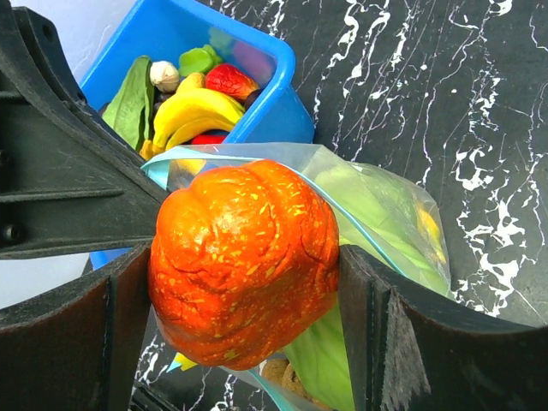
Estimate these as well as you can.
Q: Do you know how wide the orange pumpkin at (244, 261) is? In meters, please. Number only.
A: 0.067
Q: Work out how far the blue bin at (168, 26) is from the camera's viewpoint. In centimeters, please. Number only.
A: 58.5
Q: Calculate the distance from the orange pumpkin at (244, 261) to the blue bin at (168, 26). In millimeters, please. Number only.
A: 582
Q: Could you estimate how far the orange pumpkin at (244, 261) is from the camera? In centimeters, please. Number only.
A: 11.4
